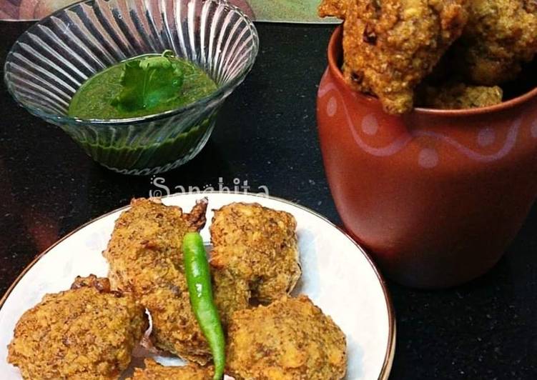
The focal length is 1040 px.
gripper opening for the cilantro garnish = 2.3 cm.
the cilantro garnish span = 3.4 cm.
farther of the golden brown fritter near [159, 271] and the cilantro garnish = The cilantro garnish.
